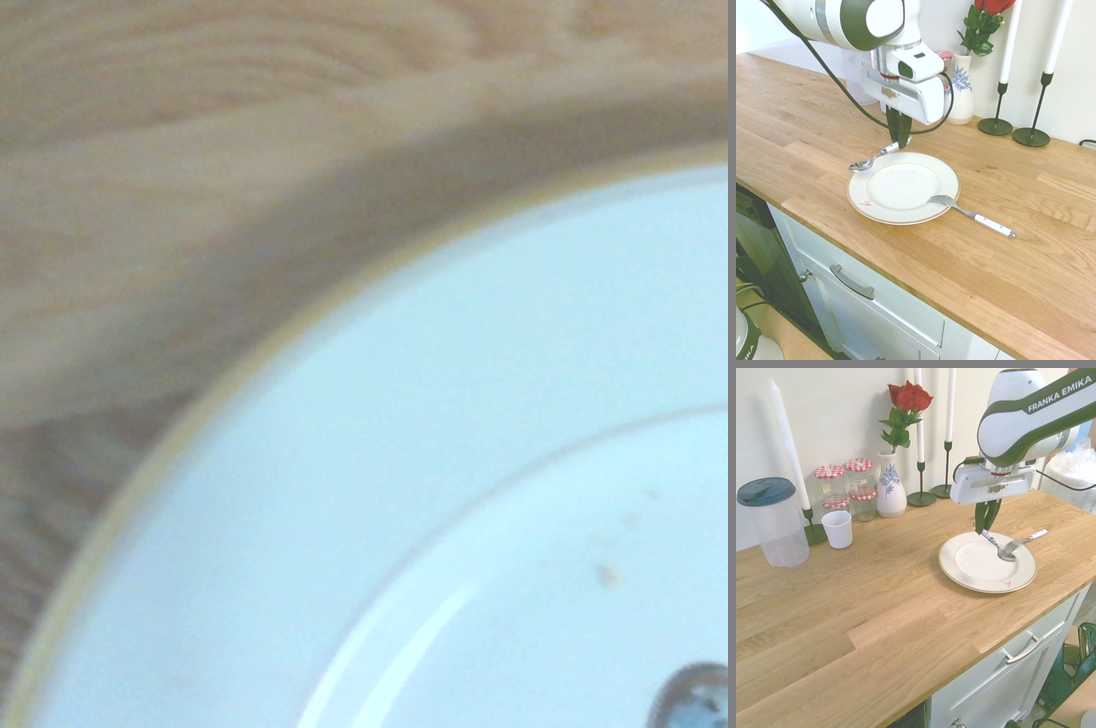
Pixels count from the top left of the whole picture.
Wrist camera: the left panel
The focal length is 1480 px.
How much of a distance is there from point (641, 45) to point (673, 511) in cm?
8.2

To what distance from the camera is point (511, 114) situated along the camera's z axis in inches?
10.23

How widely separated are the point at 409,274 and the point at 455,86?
1.80 inches

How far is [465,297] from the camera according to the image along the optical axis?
0.23 m

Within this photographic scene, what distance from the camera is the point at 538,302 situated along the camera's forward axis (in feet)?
0.77

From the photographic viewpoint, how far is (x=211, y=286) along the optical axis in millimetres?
264

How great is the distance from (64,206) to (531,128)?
8.4cm

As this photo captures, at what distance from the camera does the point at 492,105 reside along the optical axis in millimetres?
260

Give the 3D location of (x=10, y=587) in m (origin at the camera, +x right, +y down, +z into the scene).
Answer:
(-0.062, 0.039, 0.263)

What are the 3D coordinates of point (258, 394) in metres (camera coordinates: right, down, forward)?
(-0.017, 0.005, 0.235)

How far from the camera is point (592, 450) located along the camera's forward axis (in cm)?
23.9

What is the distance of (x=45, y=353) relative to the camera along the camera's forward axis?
0.27 m

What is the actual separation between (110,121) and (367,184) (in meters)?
0.05

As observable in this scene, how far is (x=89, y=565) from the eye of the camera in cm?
23.7

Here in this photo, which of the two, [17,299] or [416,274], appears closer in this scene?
[416,274]

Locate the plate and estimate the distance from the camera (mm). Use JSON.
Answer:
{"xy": [418, 497], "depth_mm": 238}
